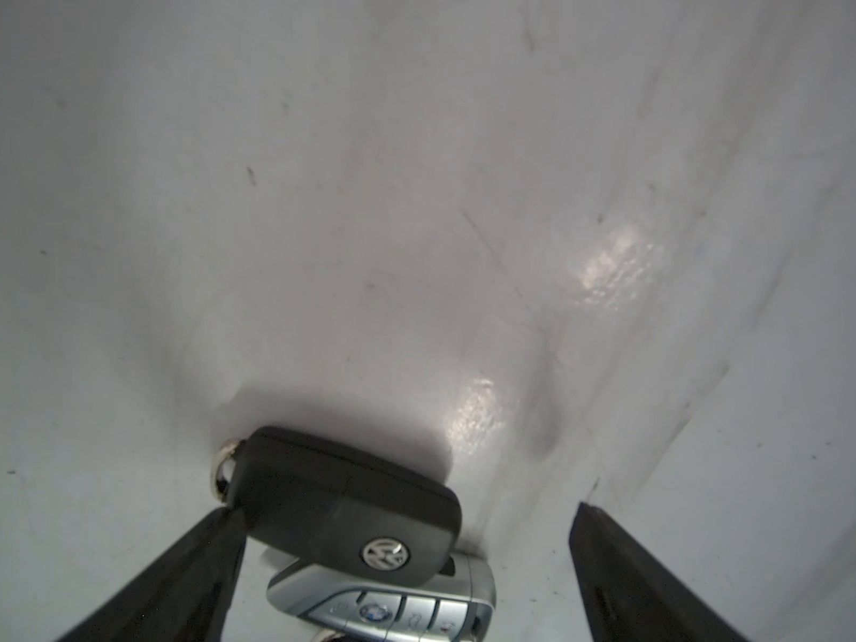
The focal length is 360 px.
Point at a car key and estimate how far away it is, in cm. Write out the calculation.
Location: (445, 609)
Edges: (267, 597), (495, 597)
Size in the image = 495 - 267 = 228 px
True size ≈ 7.5 cm
Depth = focal length × true size / size in the image = 360 × 7.5 / 228 = 11.8 cm
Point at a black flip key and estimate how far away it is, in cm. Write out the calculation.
Location: (338, 506)
Edges: (233, 473), (453, 544)
Size in the image = √((453 - 233)² + (544 - 473)²) = 231 px
True size ≈ 6.1 cm
Depth = focal length × true size / size in the image = 360 × 6.1 / 231 = 9.5 cm
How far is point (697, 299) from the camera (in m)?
0.086
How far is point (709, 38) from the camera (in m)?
0.065
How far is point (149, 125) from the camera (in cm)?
7.0
